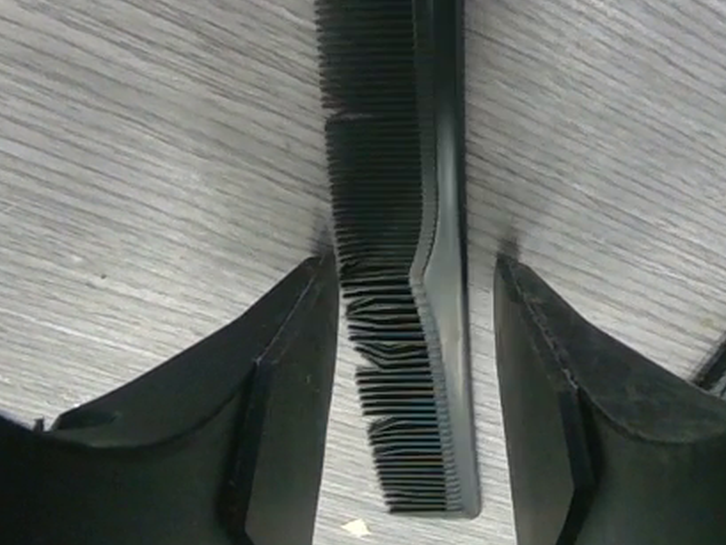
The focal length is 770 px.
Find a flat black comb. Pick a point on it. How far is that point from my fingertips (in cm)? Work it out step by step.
Where the fingertips would meet: pixel (409, 277), depth ≈ 14.9 cm
Flat black comb: pixel (402, 110), depth ≈ 12.7 cm
Forward = object depth − fingertip depth = 12.7 − 14.9 = -2.2 cm
Right of the fingertips ≈ -0.1 cm
Down from the fingertips ≈ -3.0 cm
Distance = √(forward² + right² + down²) = √((-2.2)² + (-0.1)² + (-3.0)²) = 3.7 cm
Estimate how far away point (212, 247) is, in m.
0.146
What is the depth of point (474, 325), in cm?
16.1
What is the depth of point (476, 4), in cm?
11.9
